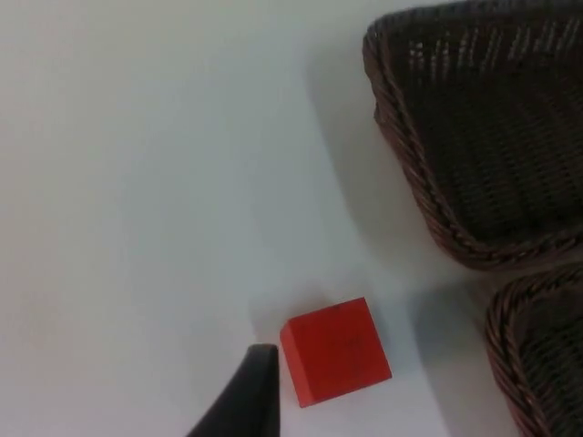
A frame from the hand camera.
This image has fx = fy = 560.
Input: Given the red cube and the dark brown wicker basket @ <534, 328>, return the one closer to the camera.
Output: red cube
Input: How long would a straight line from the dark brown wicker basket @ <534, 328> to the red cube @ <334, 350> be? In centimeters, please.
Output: 14.7
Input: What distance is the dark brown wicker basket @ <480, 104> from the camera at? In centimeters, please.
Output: 43.5
